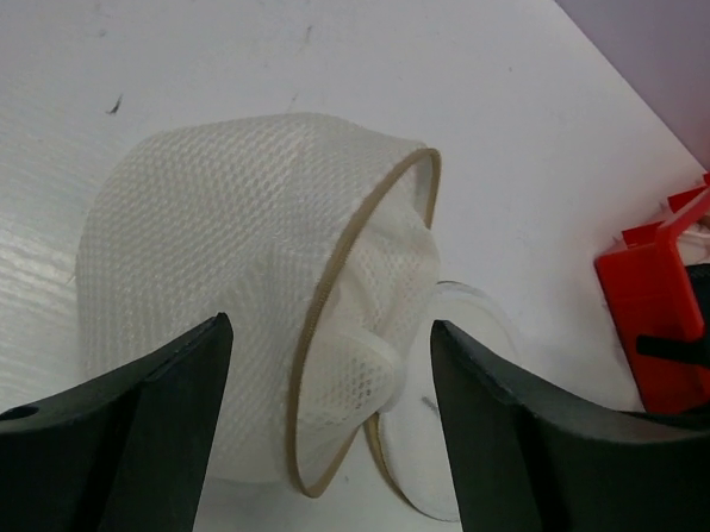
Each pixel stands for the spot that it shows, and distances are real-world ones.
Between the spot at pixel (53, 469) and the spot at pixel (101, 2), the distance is 10 inches.
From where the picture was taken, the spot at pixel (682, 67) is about 22 inches away.
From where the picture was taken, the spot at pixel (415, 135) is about 14 inches away.
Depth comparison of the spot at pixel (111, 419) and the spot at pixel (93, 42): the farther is the spot at pixel (93, 42).
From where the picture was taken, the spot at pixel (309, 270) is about 6 inches away.
